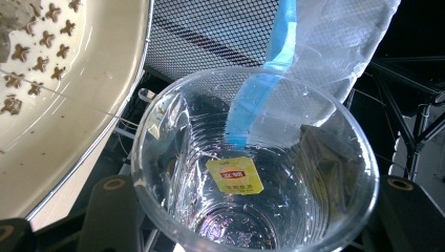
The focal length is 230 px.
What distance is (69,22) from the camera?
0.10 meters

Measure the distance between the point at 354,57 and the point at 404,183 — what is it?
0.13 metres

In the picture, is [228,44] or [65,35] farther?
[228,44]

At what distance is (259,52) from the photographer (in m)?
0.20

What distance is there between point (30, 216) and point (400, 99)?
3.754 ft

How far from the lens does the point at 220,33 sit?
0.20 meters

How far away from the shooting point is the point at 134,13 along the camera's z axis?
11.4 centimetres

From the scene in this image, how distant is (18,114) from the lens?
0.322 ft

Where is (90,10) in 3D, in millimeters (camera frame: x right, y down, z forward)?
(-64, -56, 110)

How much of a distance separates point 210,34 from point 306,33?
80 mm

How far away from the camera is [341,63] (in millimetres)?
174

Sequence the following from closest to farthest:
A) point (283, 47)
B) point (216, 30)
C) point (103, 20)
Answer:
point (103, 20) < point (283, 47) < point (216, 30)

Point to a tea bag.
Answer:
[323,152]

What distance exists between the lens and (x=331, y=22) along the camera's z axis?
17.2cm

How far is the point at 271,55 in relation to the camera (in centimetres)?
16.9

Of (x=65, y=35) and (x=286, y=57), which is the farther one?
(x=286, y=57)

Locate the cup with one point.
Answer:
[252, 158]

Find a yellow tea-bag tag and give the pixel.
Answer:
(234,175)

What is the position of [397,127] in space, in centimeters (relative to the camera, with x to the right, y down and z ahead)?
(68.5, 0.7, 88.5)

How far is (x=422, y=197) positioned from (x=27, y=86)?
0.484ft
